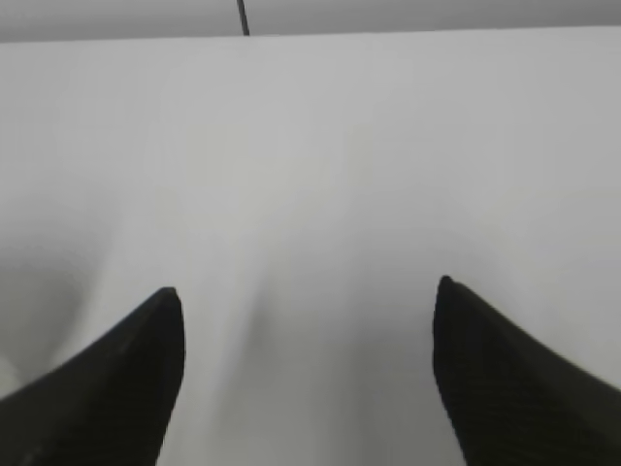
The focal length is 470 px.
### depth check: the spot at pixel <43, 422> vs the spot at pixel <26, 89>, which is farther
spot at pixel <26, 89>

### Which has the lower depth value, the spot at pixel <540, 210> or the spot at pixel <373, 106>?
spot at pixel <540, 210>

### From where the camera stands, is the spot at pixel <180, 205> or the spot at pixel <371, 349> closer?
spot at pixel <371, 349>

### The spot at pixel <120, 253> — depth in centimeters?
23.4

